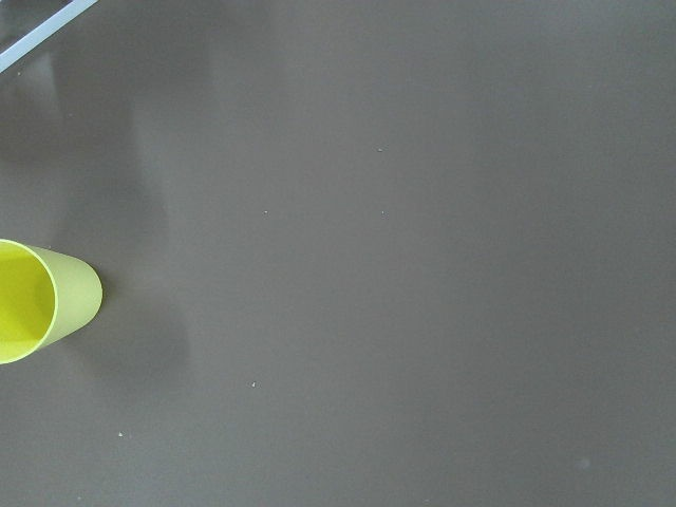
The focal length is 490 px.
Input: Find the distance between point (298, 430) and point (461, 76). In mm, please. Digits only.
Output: 297
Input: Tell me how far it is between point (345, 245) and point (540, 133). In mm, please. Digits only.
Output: 173
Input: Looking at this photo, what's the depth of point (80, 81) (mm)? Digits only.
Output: 370
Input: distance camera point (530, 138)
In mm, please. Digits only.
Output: 378
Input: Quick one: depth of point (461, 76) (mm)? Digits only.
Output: 378
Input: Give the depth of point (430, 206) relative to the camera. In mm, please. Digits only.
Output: 375
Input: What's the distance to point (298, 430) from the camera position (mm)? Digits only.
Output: 369
